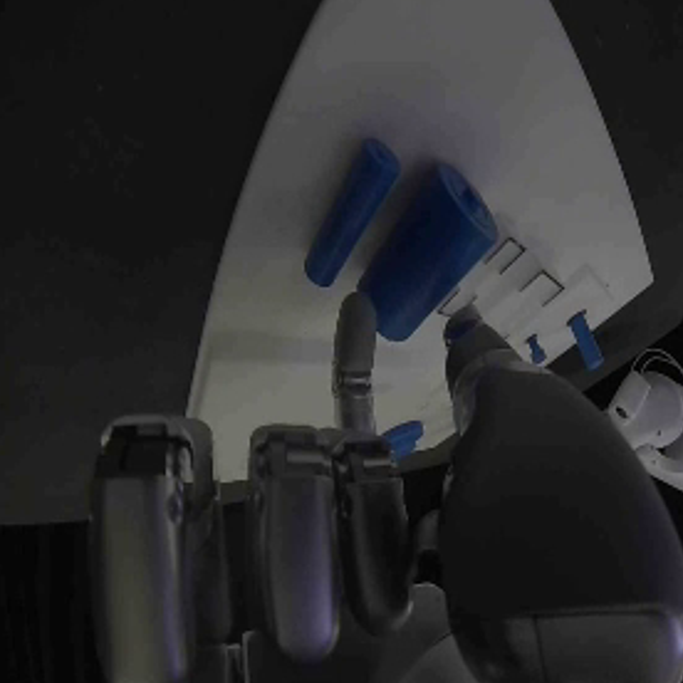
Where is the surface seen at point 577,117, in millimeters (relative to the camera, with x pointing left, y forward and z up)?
(-99, 113, 85)

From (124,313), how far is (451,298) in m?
0.162

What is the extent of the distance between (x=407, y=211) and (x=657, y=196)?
8.01 inches

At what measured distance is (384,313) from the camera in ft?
0.462

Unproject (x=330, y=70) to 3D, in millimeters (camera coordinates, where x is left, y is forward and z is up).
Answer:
(6, 89, 64)

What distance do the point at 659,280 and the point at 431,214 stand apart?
0.372 m

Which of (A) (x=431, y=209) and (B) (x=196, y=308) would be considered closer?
(A) (x=431, y=209)

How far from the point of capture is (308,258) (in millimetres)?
135

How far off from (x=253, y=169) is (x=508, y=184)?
0.360 ft

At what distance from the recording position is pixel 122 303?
133 mm

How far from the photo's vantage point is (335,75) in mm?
91

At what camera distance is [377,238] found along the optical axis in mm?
146

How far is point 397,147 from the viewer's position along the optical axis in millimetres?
114

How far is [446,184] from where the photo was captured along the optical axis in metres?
0.110

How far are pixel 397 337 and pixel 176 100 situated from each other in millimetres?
112

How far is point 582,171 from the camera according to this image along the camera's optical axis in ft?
0.449

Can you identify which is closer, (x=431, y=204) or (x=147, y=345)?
(x=431, y=204)

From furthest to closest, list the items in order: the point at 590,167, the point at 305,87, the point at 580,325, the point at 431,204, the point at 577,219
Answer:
the point at 580,325, the point at 577,219, the point at 590,167, the point at 431,204, the point at 305,87

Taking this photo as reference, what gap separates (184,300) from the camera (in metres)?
0.145

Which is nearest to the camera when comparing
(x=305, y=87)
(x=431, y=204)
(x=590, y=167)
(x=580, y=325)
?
(x=305, y=87)

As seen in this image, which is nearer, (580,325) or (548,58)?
(548,58)

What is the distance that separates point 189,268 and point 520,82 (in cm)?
14.0

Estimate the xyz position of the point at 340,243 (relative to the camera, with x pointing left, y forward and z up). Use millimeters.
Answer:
(1, 123, 29)
